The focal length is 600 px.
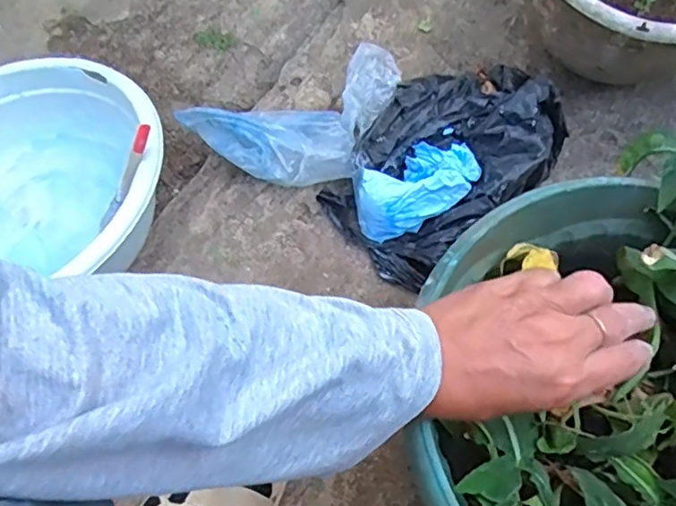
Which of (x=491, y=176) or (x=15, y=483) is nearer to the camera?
(x=15, y=483)

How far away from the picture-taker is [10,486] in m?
0.195

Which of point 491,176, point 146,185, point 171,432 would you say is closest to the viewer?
point 171,432

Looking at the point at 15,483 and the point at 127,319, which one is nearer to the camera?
the point at 15,483

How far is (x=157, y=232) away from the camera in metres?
0.617

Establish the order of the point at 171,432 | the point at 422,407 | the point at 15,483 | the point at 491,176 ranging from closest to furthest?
the point at 15,483, the point at 171,432, the point at 422,407, the point at 491,176

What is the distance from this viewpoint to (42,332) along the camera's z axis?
0.210 m

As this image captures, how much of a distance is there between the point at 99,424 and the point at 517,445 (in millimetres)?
246

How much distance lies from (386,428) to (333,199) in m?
0.348

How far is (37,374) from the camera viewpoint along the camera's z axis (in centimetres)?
20.4

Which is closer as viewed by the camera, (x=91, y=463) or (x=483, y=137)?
(x=91, y=463)

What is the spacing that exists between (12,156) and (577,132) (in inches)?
24.88

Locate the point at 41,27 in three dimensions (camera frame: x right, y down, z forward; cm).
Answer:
(-37.7, -28.7, 76.7)

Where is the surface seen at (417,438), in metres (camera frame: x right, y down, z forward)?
(0.045, 0.104, 0.336)

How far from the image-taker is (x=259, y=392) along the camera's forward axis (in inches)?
10.10

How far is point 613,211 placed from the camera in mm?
422

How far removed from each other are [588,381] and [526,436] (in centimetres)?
6.9

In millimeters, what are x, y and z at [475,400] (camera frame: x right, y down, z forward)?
(71, 76, 307)

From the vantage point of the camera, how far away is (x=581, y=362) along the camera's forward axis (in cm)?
30.9

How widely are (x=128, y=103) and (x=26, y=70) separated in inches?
5.01

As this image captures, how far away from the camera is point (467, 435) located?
1.286 ft

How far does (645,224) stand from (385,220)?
233 millimetres

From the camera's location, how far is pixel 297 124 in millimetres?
644
